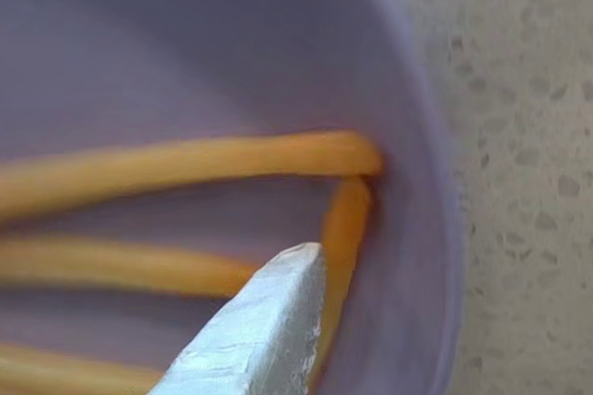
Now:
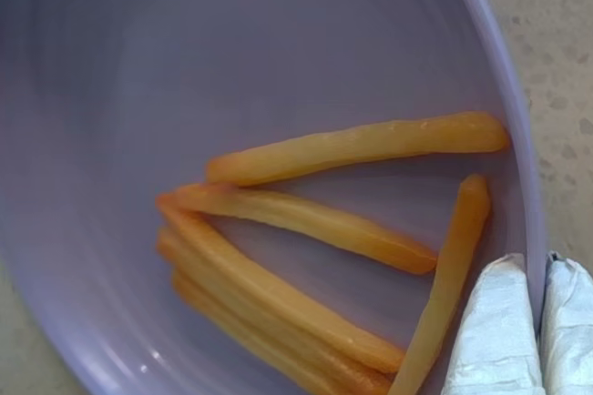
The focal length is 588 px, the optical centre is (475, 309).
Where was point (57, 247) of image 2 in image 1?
out of view
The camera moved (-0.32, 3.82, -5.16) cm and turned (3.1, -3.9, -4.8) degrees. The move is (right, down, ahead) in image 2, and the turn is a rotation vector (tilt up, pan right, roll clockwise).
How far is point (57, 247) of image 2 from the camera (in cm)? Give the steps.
Same point in image 1: out of view, so can't triangulate
Depth by eye ≈ 20.6 cm
